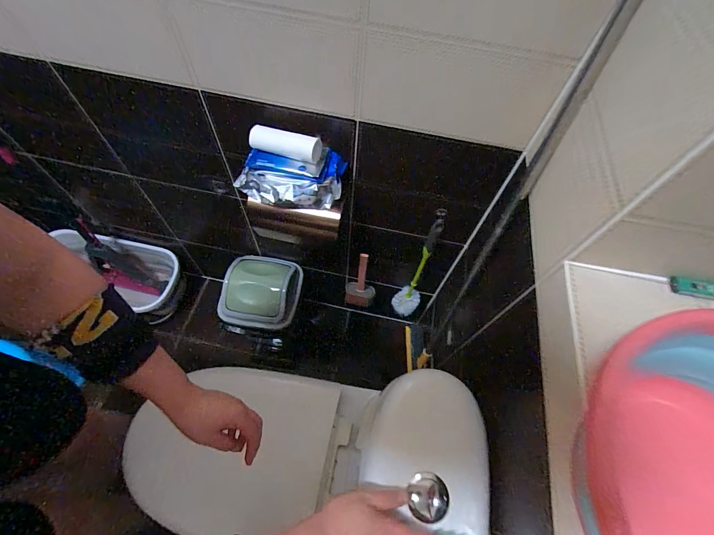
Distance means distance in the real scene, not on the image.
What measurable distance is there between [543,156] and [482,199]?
0.221m

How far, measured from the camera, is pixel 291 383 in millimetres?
791

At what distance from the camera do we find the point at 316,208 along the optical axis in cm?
67.1

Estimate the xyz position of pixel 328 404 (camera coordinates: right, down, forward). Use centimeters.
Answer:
(-6.8, 31.9, 77.3)

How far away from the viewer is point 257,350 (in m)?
1.340

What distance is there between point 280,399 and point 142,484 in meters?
0.328

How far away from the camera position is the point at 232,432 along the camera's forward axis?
0.446 metres

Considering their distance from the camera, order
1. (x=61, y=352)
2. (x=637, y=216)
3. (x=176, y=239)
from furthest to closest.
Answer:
1. (x=176, y=239)
2. (x=61, y=352)
3. (x=637, y=216)

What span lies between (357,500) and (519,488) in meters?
0.262

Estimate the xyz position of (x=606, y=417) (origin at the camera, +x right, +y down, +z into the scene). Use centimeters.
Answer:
(23.9, 14.4, 31.8)

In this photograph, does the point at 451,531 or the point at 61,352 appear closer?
the point at 61,352

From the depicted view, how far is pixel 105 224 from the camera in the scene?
1178mm

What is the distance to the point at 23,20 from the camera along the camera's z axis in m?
0.638

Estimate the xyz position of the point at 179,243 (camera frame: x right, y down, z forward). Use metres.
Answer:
(-0.635, -0.088, 1.185)

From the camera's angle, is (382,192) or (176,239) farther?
(176,239)

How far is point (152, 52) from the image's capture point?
0.597m

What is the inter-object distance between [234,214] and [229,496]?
2.411 ft

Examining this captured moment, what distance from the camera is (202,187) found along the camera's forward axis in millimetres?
887

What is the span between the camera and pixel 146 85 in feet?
2.174

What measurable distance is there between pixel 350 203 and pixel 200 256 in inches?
28.23

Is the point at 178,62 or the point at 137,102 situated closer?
the point at 178,62

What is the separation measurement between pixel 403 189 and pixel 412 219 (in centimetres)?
9.7

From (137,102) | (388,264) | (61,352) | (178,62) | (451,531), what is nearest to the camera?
(61,352)
